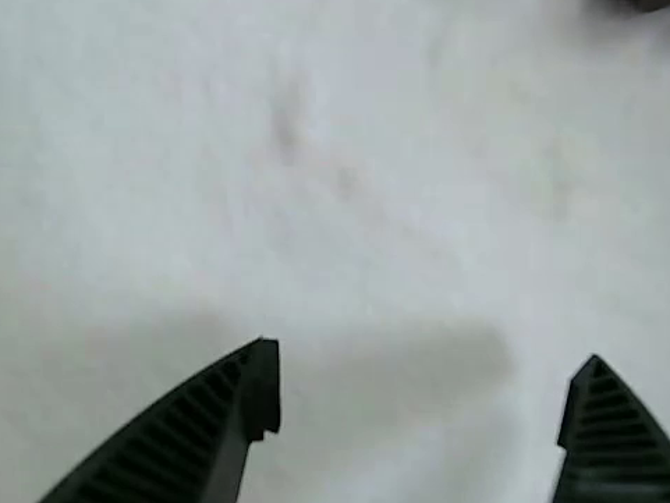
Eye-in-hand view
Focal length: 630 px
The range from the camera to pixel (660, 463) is 9.3 centimeters.
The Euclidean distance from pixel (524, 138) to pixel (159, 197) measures 8.3 centimeters.
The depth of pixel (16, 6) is 15.0 centimeters.
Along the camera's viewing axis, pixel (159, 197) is 14.3 centimeters out.
